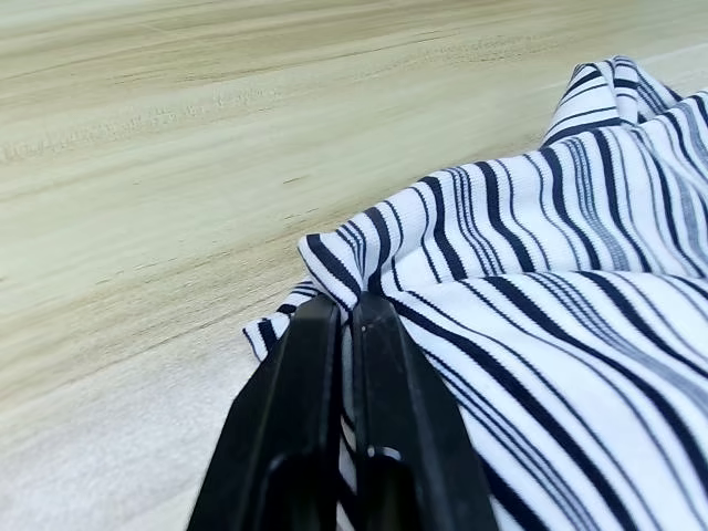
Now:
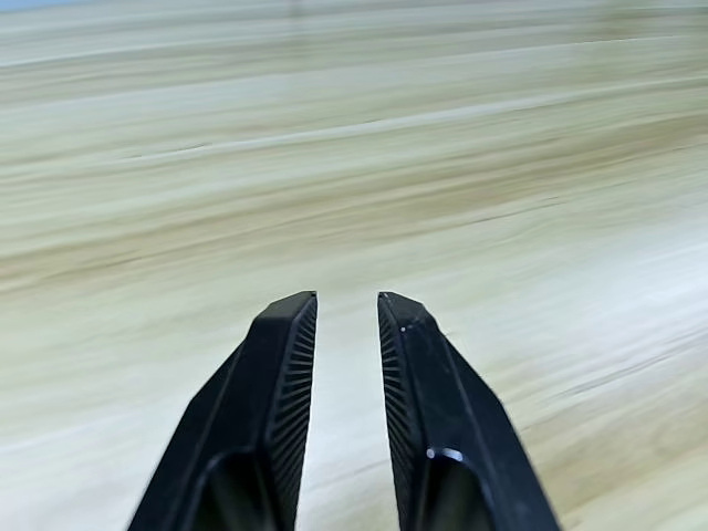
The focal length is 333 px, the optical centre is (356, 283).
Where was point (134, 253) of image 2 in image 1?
out of view
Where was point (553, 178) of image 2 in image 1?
[435, 11]
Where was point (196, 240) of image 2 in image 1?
out of view
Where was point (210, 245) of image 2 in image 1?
out of view
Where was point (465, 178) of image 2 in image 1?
[326, 9]
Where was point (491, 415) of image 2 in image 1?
on the gripper
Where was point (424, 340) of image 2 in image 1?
on the gripper
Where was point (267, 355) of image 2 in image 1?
on the gripper
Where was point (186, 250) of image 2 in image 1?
out of view
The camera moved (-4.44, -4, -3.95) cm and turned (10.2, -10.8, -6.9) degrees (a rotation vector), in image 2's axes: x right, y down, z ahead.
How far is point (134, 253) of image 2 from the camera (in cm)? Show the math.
Match in image 1: out of view, so can't triangulate
Depth by eye ≈ 20.2 cm
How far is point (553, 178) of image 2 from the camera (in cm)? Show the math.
Match in image 1: (435, 11)
Lens distortion: small
Corrected for the turn = (435, 11) rotated by (-10.2, 10.8, 6.9) degrees = (519, 98)
Shift in y = 98 - 178 = -80 px
Pixels from centre = 98 - 283 = -185 px
Depth = (focal length × move down - pixels from centre × move ahead) / shift = (333 × (-4) - (-185) × (-3.95)) / (-80) = (-1332 - 730.75) / (-80) = -2062.75 / (-80) = 25.8 cm
